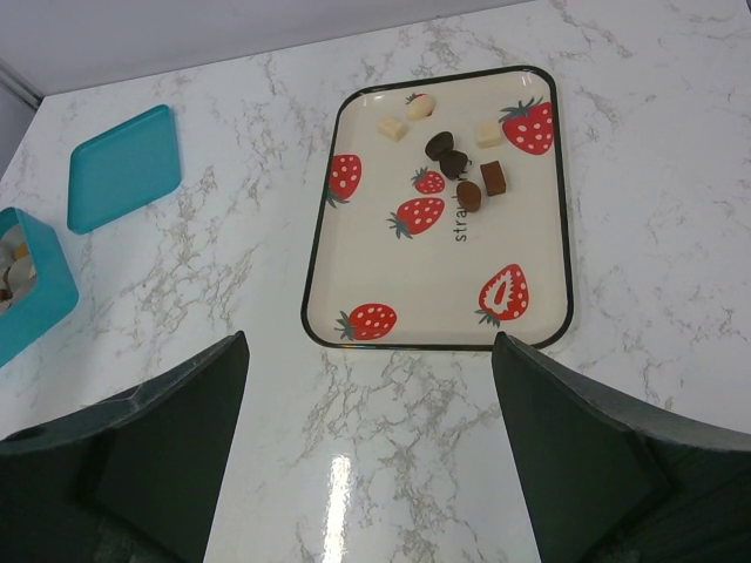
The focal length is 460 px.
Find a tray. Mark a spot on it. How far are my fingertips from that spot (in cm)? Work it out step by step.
Where the fingertips would meet: pixel (367, 346), depth ≈ 14.9 cm
Tray: pixel (484, 272), depth ≈ 45.9 cm
Forward = object depth − fingertip depth = 45.9 − 14.9 = 31.0 cm
Right of the fingertips ≈ 11.3 cm
Down from the fingertips ≈ -3.0 cm
Total distance = √(forward² + right² + down²) = √(31.0² + 11.3² + (-3.0)²) = 33.1 cm
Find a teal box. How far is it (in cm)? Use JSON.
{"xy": [51, 299], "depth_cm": 57.3}
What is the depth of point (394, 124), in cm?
56.1
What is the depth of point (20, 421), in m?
0.55
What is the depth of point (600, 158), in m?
0.48
